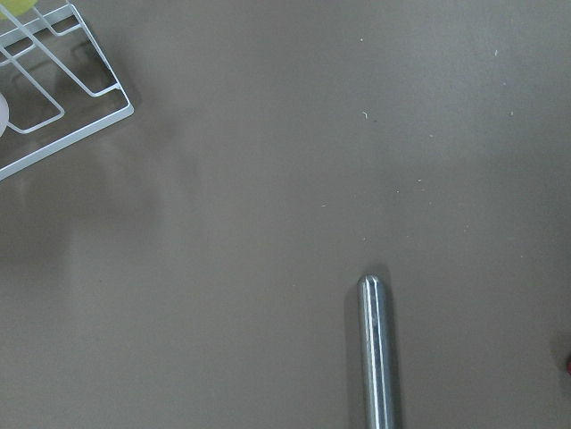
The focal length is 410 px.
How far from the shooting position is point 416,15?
445 millimetres

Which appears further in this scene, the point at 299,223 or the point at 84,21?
the point at 84,21

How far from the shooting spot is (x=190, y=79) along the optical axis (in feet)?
1.348

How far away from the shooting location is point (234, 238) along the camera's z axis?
14.95 inches

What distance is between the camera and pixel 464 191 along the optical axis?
40.5cm

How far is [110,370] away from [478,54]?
473 millimetres

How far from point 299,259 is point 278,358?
0.088 m

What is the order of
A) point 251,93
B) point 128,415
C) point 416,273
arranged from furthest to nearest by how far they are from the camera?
point 251,93, point 416,273, point 128,415

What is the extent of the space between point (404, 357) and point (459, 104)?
25.7 centimetres

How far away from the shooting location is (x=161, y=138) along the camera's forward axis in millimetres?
396

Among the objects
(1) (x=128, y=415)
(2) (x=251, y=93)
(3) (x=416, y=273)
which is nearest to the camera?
(1) (x=128, y=415)

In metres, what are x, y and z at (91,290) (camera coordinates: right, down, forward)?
(-0.169, 0.064, 0.361)

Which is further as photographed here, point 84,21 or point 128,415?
point 84,21

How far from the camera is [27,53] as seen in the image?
0.404 meters

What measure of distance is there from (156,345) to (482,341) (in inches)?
11.37

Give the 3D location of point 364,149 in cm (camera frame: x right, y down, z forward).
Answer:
(7.7, -6.6, 40.7)

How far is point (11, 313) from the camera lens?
0.353 m

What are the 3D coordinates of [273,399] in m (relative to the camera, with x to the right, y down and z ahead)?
(-0.011, 0.155, 0.353)

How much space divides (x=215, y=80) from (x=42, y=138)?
171mm

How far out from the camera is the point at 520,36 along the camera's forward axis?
0.448 m

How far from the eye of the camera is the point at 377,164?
40.5 cm

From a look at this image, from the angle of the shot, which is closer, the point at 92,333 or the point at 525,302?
the point at 92,333

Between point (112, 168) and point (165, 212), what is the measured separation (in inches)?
2.57
